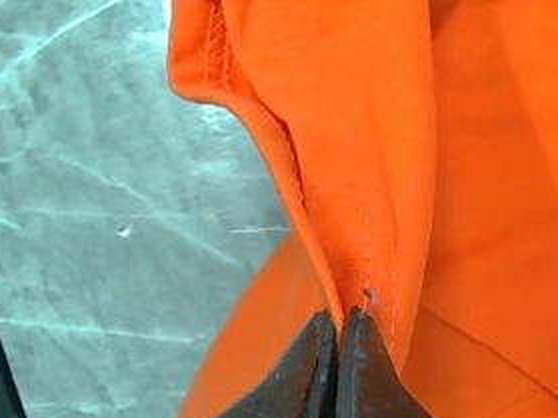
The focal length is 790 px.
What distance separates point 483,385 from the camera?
30.9 centimetres

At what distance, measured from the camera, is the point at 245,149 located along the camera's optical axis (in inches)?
13.27

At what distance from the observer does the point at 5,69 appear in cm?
36.2

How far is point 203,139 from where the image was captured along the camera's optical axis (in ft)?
1.120

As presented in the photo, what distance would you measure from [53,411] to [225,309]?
0.094m

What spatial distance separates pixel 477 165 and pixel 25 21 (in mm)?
206

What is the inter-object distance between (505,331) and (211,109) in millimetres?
153

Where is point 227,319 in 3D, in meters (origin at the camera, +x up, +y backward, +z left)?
(-0.047, -0.342, 0.022)

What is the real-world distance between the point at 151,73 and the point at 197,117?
2.8 centimetres

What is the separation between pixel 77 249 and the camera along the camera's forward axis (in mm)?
357

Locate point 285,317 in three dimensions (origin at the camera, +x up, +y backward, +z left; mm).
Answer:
(-43, -313, -3)

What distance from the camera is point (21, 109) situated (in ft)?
1.185

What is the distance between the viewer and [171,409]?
0.349 m

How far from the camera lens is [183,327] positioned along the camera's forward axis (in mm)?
347

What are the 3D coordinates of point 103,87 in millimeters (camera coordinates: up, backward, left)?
(52, -352, 75)

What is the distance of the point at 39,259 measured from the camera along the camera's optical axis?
1.186 ft

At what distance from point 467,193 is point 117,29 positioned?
165 millimetres
